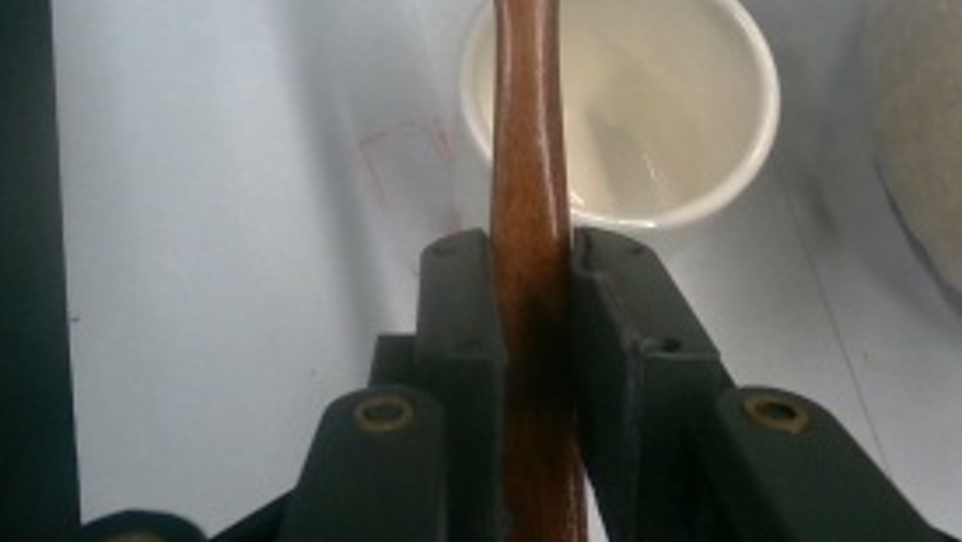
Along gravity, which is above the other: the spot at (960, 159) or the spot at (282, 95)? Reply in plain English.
It's the spot at (960, 159).

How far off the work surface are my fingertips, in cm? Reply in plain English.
I'd estimate 9 cm.

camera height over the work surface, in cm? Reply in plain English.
The camera is at 20 cm.

